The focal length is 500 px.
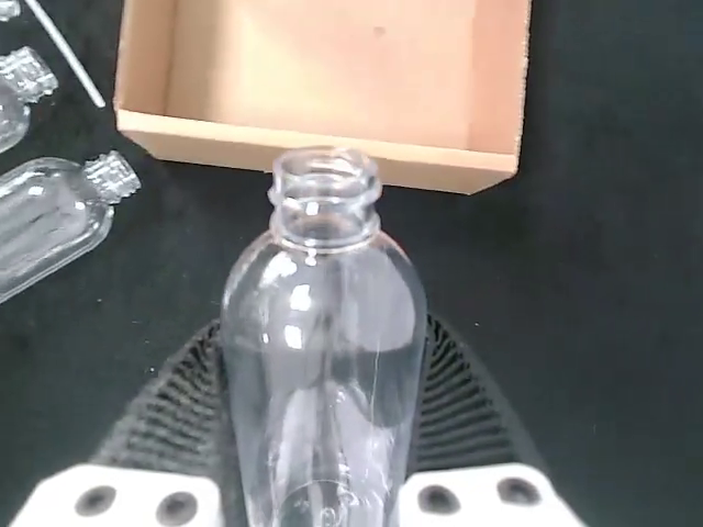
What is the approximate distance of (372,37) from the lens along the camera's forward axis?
0.244m

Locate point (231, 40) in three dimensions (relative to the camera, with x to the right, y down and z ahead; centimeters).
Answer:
(-5.4, -10.3, 23.7)

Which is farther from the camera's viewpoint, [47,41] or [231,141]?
[47,41]

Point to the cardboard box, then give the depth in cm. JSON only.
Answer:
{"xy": [330, 77], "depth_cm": 24.1}

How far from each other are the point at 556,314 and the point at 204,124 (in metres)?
0.188

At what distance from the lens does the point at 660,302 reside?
259mm

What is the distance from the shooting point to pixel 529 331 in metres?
0.250

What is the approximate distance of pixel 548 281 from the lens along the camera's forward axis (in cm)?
25.2

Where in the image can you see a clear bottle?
(324, 295)

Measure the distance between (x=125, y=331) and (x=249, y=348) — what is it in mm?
148

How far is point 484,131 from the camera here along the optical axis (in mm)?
229

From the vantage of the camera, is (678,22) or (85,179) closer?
(85,179)

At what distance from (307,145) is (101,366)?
141mm

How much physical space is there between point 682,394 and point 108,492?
280 mm

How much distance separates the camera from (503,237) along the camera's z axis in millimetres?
251

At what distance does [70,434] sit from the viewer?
0.227 meters

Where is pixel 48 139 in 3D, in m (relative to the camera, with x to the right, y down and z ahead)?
(-0.136, -0.054, 0.229)

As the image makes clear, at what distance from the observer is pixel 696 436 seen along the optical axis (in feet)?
0.847
